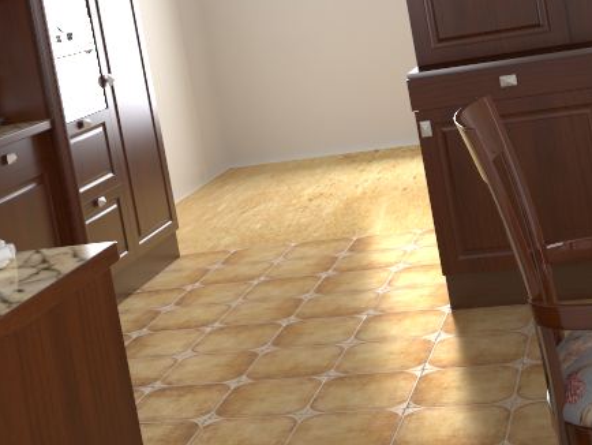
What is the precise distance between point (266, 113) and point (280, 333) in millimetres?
3767

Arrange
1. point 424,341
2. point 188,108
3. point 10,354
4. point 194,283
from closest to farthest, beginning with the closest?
point 10,354
point 424,341
point 194,283
point 188,108

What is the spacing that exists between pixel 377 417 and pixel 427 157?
3.19ft

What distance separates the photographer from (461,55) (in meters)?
3.97

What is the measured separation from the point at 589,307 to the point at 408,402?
174cm

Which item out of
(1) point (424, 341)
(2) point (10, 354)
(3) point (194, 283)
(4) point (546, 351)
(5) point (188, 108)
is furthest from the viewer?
(5) point (188, 108)

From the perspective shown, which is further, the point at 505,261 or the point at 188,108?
the point at 188,108

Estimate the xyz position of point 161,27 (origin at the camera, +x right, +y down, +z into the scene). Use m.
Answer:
(-0.79, -1.14, 7.02)

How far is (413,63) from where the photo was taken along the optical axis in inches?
292

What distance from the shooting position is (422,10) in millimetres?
3964

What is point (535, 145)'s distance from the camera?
150 inches

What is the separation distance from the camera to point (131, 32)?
5.19 m

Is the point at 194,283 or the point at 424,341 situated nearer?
the point at 424,341

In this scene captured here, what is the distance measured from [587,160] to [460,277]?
0.58 m

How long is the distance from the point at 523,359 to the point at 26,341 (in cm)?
211

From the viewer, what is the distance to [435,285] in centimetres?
438

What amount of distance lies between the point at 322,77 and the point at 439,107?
3.78 m

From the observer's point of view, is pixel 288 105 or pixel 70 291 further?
pixel 288 105

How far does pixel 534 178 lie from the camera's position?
3.84m

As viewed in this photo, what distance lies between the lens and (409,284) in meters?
4.45

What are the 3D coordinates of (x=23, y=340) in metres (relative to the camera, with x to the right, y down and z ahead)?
(-0.37, 0.16, 1.67)

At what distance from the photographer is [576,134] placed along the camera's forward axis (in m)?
3.77

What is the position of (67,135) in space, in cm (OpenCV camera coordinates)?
(-83, -31, 438)
